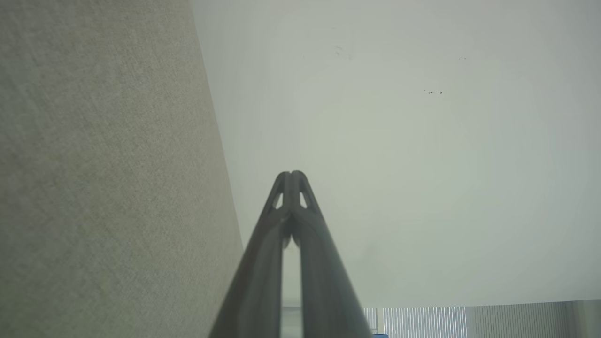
sensor-to-point <219, 238> distance - 36.3 centimetres
point <485, 105> range from camera - 51.0 centimetres
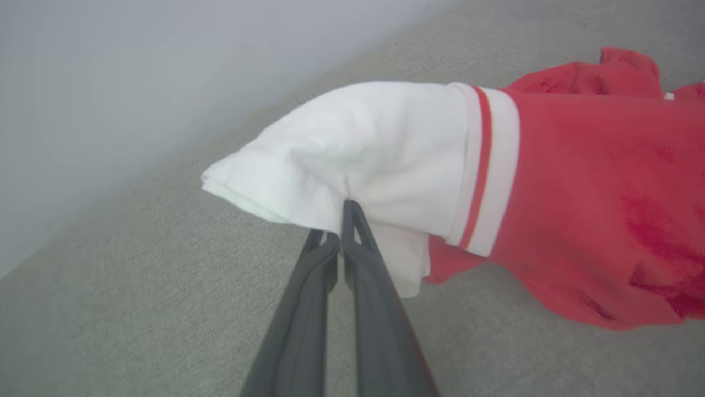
sensor-to-point <171, 97> distance - 36.5 centimetres
point <611, 358> range from camera - 14.2 centimetres
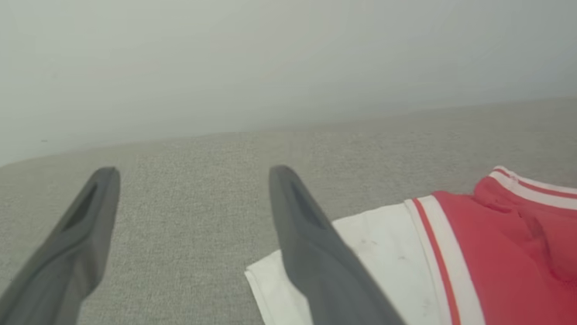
sensor-to-point <228, 297> distance - 22.7 centimetres
point <429, 85> range from camera - 58.1 centimetres
